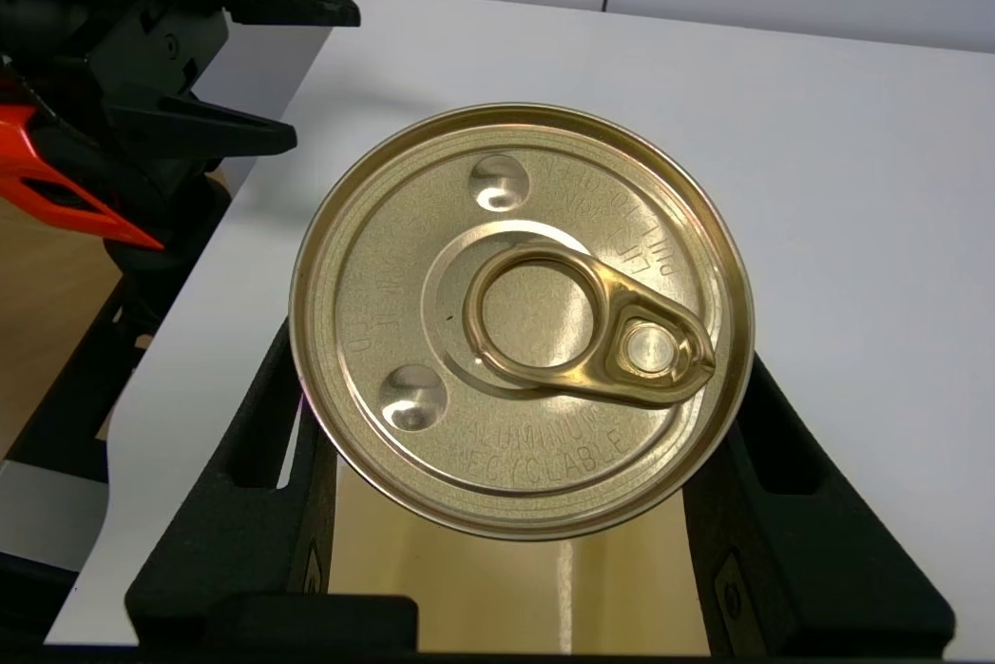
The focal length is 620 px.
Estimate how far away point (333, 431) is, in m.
0.090
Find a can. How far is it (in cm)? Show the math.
Pixel: (522, 318)
Opposite edges: (290, 322), (752, 322)
Span in the image = 752 - 290 = 462 px
True span ≈ 7.1 cm
Depth = focal length * true span / span in the image = 620 * 7.1 / 462 = 9.5 cm
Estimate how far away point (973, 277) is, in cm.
33.7
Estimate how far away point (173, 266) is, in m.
0.380
